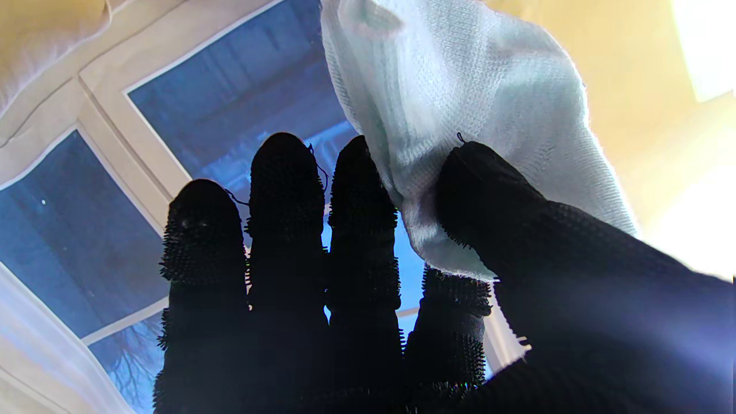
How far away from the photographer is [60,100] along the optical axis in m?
0.32

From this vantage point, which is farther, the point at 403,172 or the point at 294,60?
the point at 294,60

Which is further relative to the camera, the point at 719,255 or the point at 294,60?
the point at 719,255

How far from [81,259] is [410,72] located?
468 millimetres

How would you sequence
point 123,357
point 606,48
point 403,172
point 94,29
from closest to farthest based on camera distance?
point 403,172
point 94,29
point 606,48
point 123,357

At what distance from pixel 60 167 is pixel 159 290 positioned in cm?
17.4

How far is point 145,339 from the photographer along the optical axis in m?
0.41

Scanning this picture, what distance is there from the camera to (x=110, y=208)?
35.5 cm

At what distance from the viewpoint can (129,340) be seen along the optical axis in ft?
1.35

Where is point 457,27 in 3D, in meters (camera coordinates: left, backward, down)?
(-0.028, -0.092, -0.054)

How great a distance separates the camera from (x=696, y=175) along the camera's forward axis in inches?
16.03

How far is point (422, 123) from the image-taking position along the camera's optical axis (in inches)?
3.52

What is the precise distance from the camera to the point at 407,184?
91mm

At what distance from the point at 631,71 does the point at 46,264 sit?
71.9 cm

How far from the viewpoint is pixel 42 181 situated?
0.34 m

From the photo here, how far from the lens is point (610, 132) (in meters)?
0.37

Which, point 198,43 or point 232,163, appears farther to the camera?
point 232,163

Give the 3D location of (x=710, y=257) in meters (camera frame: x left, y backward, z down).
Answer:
(-0.511, -0.453, 0.068)

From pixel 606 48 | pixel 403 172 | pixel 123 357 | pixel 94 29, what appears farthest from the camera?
pixel 123 357

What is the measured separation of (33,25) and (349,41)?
0.41 m

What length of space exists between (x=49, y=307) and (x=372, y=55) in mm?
531

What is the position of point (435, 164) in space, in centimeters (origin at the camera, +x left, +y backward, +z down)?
(-2.2, -9.4, -1.4)

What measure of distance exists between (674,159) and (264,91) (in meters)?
0.51
